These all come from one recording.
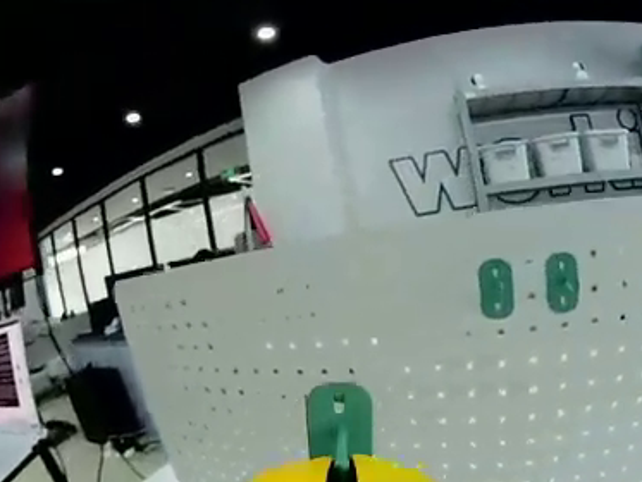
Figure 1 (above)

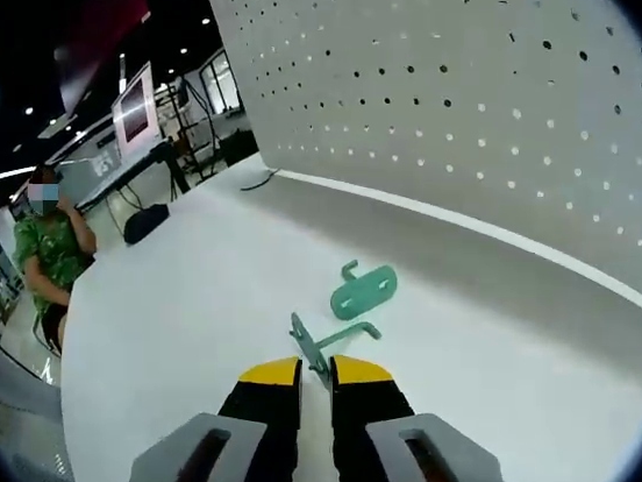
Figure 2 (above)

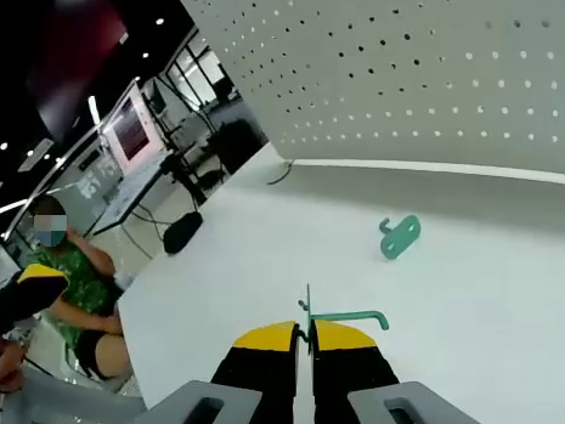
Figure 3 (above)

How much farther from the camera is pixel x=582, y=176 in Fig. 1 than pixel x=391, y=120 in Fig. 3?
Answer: 1426 millimeters
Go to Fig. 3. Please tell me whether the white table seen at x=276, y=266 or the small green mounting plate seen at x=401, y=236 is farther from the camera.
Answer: the white table
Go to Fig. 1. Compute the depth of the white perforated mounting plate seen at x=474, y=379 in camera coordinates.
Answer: ~255 millimeters
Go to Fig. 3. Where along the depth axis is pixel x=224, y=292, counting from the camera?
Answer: ~296 millimeters
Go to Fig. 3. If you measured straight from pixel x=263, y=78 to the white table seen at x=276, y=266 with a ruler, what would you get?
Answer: ~258 millimeters
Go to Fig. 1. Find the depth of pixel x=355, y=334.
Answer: ~294 millimeters
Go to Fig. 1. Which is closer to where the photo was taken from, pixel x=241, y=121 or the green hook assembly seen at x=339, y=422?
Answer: the green hook assembly seen at x=339, y=422
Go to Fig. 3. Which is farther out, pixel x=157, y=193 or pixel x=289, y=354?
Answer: pixel x=157, y=193
